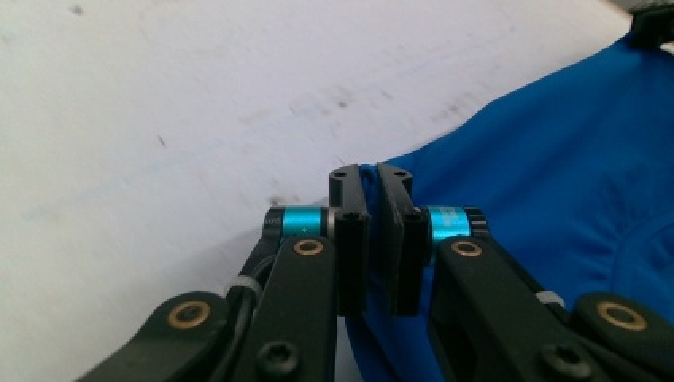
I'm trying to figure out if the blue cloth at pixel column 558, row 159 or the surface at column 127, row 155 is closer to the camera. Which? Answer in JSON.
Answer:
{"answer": "surface at column 127, row 155"}
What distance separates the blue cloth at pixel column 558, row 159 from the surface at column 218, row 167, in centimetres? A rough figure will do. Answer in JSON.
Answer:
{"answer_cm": 17}
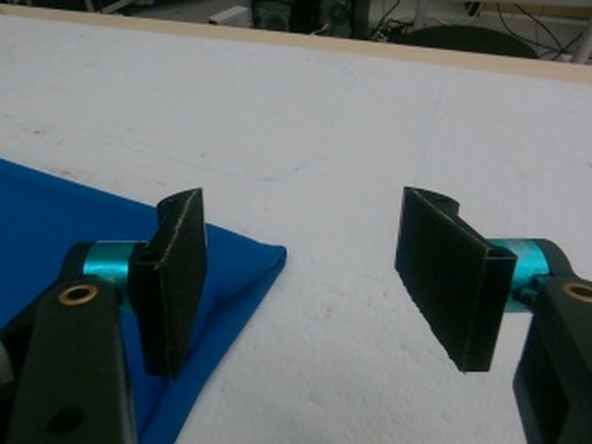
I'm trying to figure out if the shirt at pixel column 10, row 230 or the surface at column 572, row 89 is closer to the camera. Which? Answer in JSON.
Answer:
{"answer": "shirt at pixel column 10, row 230"}
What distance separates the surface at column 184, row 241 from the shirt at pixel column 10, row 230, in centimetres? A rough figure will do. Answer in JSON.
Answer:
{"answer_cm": 21}
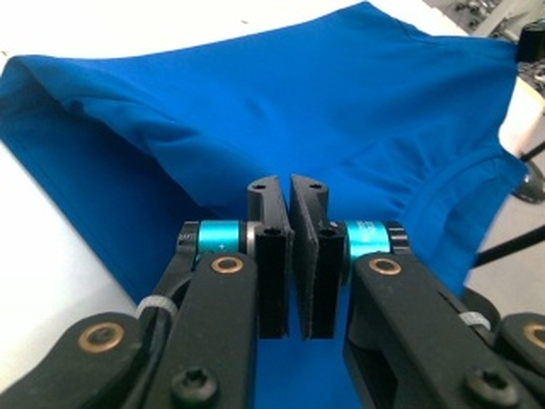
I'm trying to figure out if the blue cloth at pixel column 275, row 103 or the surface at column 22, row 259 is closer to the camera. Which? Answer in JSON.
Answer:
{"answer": "surface at column 22, row 259"}
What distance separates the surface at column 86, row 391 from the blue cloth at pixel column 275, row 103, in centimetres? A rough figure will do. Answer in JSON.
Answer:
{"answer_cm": 23}
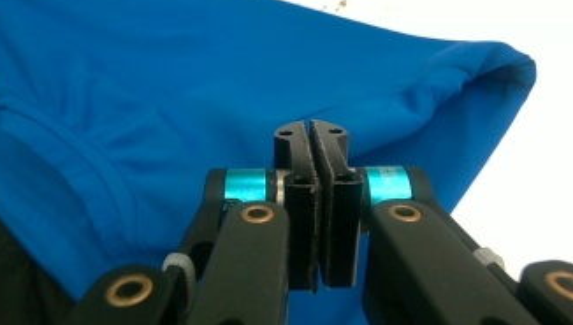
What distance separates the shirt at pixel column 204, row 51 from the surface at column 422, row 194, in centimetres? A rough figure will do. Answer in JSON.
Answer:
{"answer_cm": 22}
